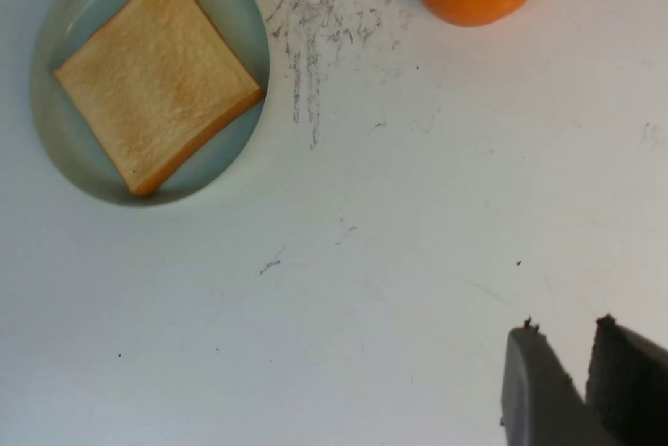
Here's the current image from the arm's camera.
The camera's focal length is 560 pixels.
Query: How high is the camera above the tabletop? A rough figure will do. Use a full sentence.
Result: The camera is 37 cm above the tabletop.
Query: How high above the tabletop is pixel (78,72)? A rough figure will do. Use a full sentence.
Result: Relative to the tabletop, the height of pixel (78,72) is 2 cm.
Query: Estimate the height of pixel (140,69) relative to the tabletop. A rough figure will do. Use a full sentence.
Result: Measured up from the tabletop, pixel (140,69) is at 2 cm.
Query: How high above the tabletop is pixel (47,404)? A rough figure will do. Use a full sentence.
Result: Relative to the tabletop, the height of pixel (47,404) is 0 cm.
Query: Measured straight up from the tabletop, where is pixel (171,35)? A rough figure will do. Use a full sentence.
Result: Measured up from the tabletop, pixel (171,35) is at 2 cm.
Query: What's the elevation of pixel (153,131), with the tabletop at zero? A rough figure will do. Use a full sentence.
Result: Relative to the tabletop, the height of pixel (153,131) is 2 cm.
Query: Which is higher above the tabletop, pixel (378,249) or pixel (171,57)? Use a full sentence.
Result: Of pixel (378,249) and pixel (171,57), pixel (171,57) is higher.
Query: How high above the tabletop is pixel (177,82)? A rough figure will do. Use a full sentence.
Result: Measured up from the tabletop, pixel (177,82) is at 2 cm.
